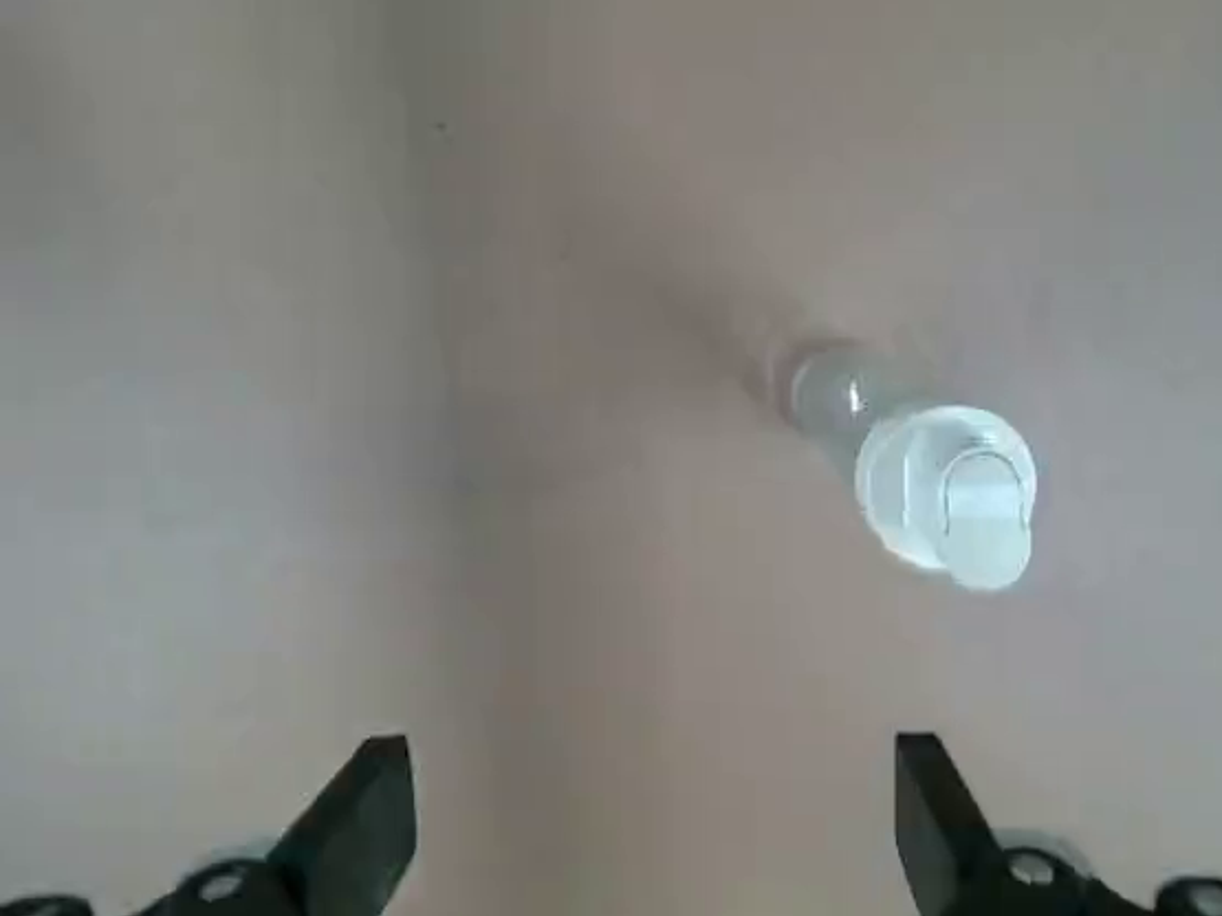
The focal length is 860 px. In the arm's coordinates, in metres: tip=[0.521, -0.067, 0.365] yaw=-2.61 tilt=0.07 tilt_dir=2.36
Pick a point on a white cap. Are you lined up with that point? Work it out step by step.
White cap: pixel (947, 474)
Going straight down, the gripper lands at: (684, 427)
Error right in the picture: about 0.086 m
Error up in the picture: about 0.024 m (measured parallel to the ground, though from here the point appears below the landing spot)
Picture right, in the arm's axes = (cos(yaw), sin(yaw)) = (cos(-2.61), sin(-2.61)) = (-0.862, -0.507)
Picture up, in the arm's axes = (-sin(yaw), cos(yaw)) = (0.507, -0.862)
Move = error right * picture right + error up * picture up = 0.086 * (-0.862, -0.507) + 0.024 * (0.507, -0.862) = (-0.062, -0.064) m
Goal = tip + move = (0.521, -0.067) + (-0.062, -0.064) = (0.459, -0.131) m
Length of the move = sqrt((-0.062)^2 + (-0.064)^2) = 0.089 m
Lined up (within 0.02 m)? 0.089 >= 0.02, so no
